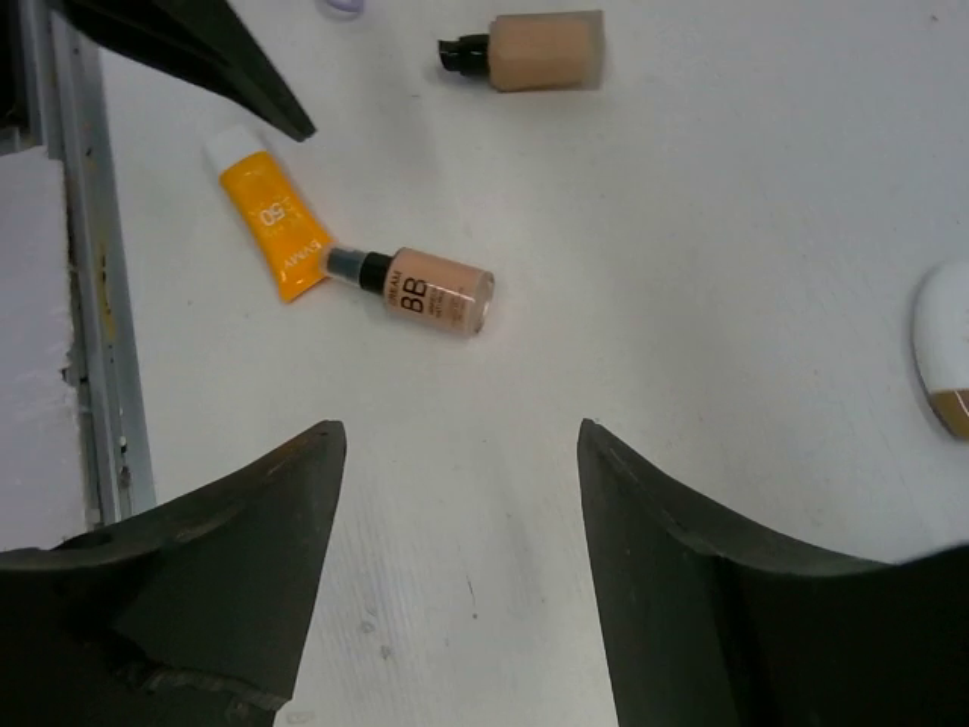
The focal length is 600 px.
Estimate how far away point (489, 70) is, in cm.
36.4
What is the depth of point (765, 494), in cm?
30.2
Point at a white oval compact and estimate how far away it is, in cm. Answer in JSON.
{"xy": [940, 324], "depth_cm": 30.0}
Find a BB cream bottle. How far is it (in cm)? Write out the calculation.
Position in the image: (435, 291)
Edges: (325, 258), (487, 307)
Span in the image = √((487 − 325)² + (307 − 258)²) = 169 px
Physical span ≈ 9.5 cm
Distance from the camera = focal length × physical span / span in the image = 600 × 9.5 / 169 = 33.7 cm
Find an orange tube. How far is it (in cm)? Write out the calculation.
Position in the image: (291, 238)
Edges: (246, 222), (297, 195)
Span in the image = √((297 − 246)² + (222 − 195)²) = 58 px
Physical span ≈ 3.4 cm
Distance from the camera = focal length × physical span / span in the image = 600 × 3.4 / 58 = 35.2 cm
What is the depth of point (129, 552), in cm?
7.0
